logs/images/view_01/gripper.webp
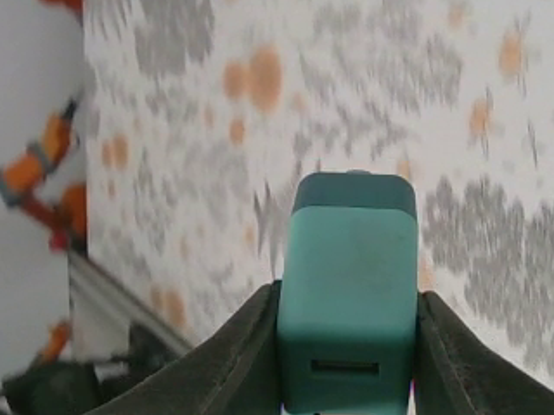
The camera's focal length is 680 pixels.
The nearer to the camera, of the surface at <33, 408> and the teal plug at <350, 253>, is the teal plug at <350, 253>.
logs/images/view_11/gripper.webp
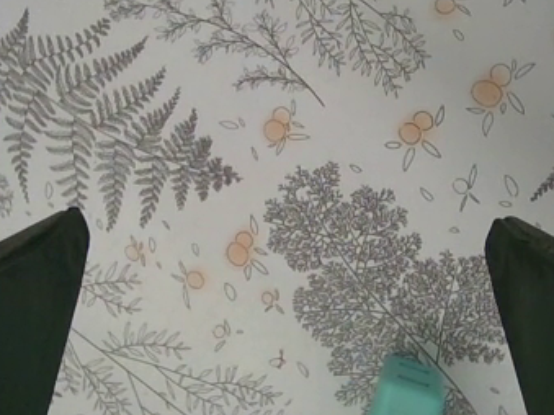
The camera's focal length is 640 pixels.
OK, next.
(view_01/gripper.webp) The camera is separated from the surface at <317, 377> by 13.0 centimeters.
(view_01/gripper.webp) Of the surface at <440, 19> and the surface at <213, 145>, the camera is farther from the surface at <213, 145>.
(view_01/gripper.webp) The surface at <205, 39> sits 55.9 centimeters from the camera.
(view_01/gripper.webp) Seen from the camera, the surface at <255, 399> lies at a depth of 8.9 centimeters.
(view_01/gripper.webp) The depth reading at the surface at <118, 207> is 75.3 centimeters.
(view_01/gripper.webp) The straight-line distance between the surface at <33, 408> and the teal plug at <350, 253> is 51.5 centimeters.
